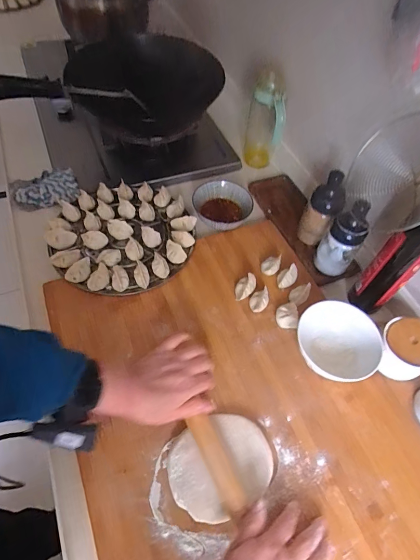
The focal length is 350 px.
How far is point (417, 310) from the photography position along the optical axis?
1.943 feet

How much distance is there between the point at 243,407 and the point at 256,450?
0.209 ft

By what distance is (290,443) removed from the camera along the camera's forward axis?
47.6cm

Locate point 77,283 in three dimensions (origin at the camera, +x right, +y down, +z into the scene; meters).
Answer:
(-0.222, 0.006, 0.585)

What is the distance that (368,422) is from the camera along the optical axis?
502mm

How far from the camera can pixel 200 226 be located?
68.3 centimetres

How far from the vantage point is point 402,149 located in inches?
18.46

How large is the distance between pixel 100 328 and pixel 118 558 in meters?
0.289

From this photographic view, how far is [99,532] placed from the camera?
408mm

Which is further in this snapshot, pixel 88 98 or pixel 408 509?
pixel 88 98

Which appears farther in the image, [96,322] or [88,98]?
[88,98]

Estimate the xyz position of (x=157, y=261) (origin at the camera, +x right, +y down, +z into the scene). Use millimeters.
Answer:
(-92, -32, 606)

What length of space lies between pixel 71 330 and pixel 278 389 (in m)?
0.325

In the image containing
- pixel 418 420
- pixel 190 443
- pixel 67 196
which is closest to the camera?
pixel 190 443

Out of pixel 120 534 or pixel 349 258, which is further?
pixel 349 258

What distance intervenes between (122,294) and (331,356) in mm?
350

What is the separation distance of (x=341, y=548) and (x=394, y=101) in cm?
57.2

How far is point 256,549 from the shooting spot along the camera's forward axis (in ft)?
1.154

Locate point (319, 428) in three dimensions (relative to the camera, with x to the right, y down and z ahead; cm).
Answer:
(15.4, 20.9, 48.9)

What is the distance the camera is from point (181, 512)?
42.4 centimetres

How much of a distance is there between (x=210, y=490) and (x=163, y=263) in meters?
0.351

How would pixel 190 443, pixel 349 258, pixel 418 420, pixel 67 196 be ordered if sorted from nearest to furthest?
pixel 190 443 < pixel 418 420 < pixel 349 258 < pixel 67 196

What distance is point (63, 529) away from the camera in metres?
0.418
